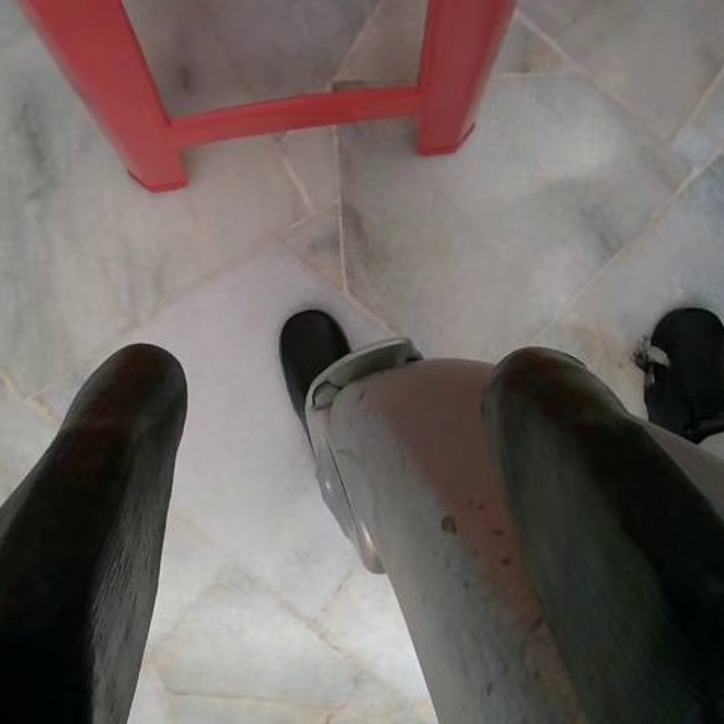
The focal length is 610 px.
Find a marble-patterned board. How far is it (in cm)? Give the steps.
Position in the image: (469, 248)
Opposite edges: (368, 305), (586, 84)
Size in pixels = √((586 - 368)² + (305 - 84)²) = 310 px
Actual size ≈ 30.7 cm
Distance from the camera = focal length · actual size / size in pixels = 610 · 30.7 / 310 = 60.4 cm
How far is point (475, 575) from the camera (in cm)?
11.2
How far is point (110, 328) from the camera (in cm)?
62.8
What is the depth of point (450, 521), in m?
0.126
